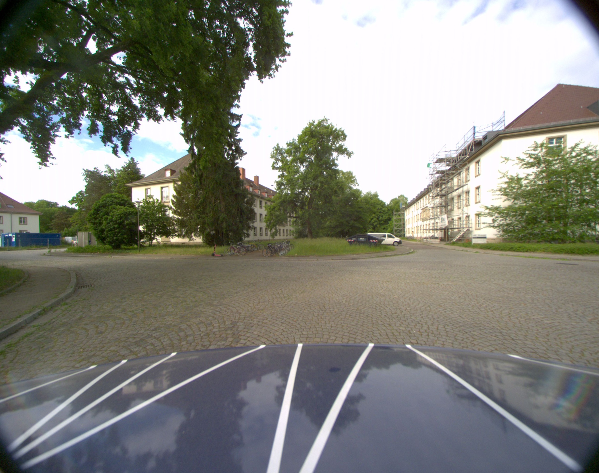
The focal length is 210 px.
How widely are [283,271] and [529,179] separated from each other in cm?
2393

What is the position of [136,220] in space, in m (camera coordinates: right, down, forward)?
(-18.64, -2.03, 23.90)

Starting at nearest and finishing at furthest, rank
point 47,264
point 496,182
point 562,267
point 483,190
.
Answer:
point 562,267 → point 47,264 → point 496,182 → point 483,190

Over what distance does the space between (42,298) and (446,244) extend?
36231 mm

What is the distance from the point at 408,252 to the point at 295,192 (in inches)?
815

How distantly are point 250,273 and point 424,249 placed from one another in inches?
823

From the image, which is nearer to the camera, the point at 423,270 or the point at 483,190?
the point at 423,270

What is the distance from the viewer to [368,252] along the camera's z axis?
60.1ft

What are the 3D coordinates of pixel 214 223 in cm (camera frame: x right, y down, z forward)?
(-924, -165, 2253)

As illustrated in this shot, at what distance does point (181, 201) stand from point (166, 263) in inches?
424

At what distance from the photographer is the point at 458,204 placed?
33.7 meters

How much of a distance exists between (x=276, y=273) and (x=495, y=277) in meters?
8.34

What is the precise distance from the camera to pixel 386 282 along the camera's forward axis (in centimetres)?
714

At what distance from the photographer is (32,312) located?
4968 mm

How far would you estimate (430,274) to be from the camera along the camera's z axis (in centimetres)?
837

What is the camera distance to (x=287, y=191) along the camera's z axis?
39.8m

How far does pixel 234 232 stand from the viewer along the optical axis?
29.0 m

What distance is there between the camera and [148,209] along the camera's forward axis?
2534 cm

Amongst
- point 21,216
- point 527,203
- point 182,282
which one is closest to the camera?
point 182,282

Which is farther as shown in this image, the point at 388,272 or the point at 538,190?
the point at 538,190

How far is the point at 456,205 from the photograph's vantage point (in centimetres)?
3455

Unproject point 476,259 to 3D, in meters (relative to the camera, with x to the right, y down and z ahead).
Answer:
(10.82, 1.27, 12.94)

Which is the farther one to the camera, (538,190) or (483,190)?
(483,190)
